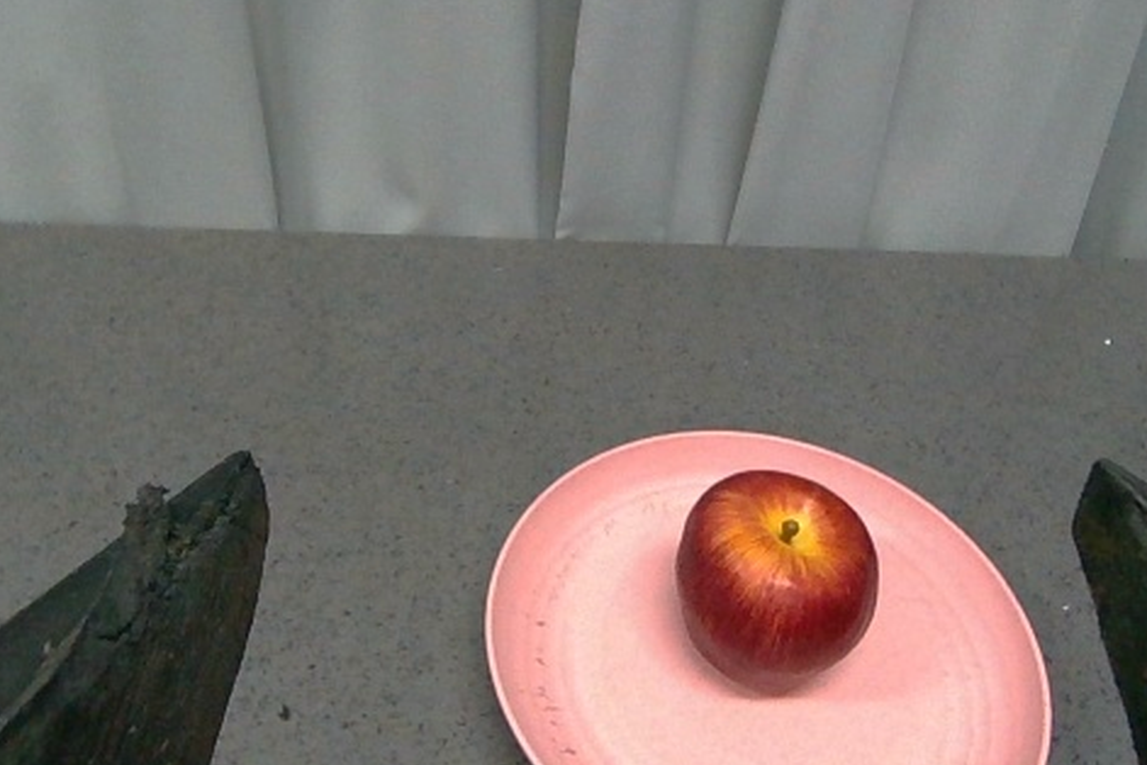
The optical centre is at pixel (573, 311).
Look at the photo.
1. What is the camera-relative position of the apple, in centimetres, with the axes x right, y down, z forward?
(7.7, 9.2, 36.4)
